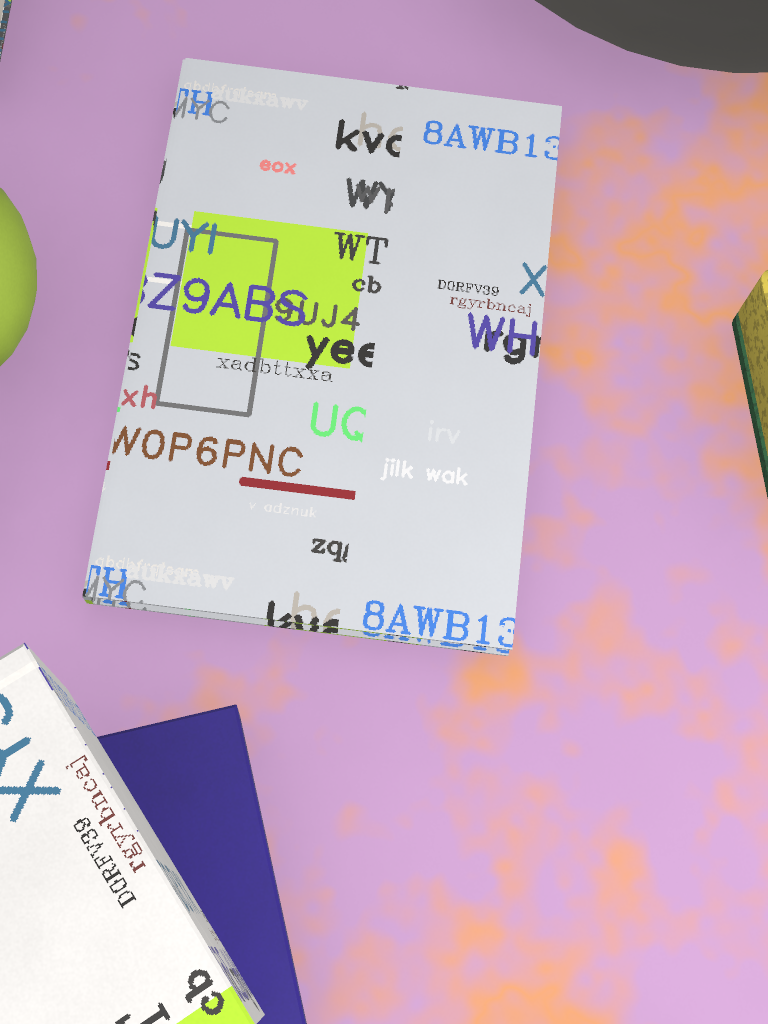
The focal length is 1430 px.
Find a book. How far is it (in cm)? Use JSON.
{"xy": [333, 361], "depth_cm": 41.4}
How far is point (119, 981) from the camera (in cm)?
29.4
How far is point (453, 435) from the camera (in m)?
0.41
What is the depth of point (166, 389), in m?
0.41
